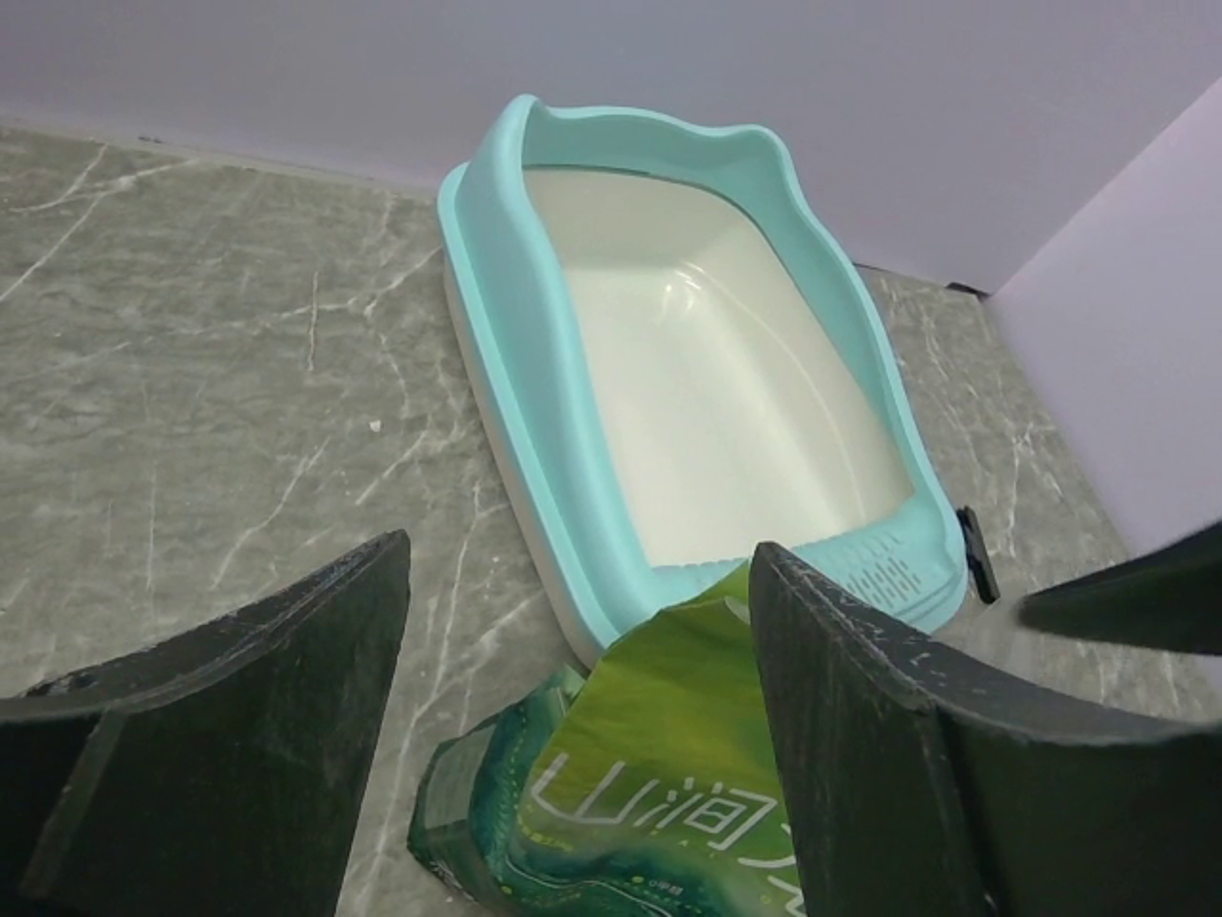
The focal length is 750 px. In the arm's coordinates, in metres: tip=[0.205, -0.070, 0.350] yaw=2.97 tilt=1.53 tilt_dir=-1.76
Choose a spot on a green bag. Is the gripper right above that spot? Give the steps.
Green bag: pixel (617, 793)
Where the gripper would land: (369, 847)
Offset right in the picture ≈ 0.067 m
Offset up in the picture ≈ -0.008 m (as if seen from straight overhead; perspective puts the point's pixel above the landing spot)
Picture right, in the arm's axes = (cos(yaw), sin(yaw)) = (cos(2.97), sin(2.97)) = (-0.985, 0.171)
Picture up, in the arm's axes = (-sin(yaw), cos(yaw)) = (-0.171, -0.985)
Move = offset right * picture right + offset up * picture up = 0.067 * (-0.985, 0.171) + (-0.008) * (-0.171, -0.985) = (-0.065, 0.019) m
New position = tip + move = (0.205, -0.070) + (-0.065, 0.019) = (0.140, -0.051) m
Distance to move = sqrt((-0.065)^2 + 0.019^2) = 0.068 m
Lined up (within 0.02 m)? 0.068 >= 0.02, so no
